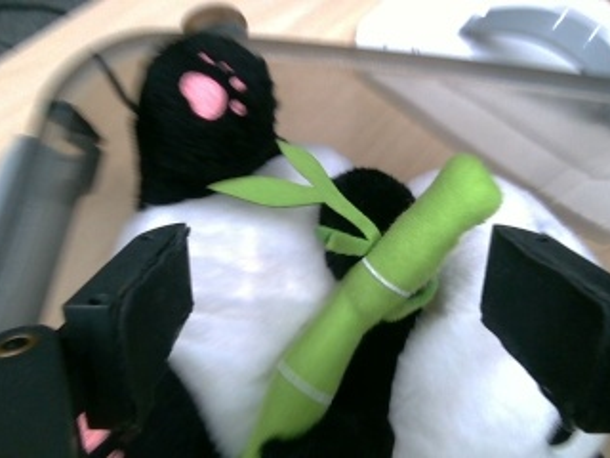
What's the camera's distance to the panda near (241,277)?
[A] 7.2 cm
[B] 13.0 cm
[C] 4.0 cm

B

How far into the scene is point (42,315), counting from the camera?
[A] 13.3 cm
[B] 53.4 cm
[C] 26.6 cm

A

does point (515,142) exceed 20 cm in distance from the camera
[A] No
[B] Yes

B

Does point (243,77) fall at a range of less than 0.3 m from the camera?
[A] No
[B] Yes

B

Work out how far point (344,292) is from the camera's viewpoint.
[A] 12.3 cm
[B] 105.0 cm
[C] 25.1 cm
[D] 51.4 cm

A

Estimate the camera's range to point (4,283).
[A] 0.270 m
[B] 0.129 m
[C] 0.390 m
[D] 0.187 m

B

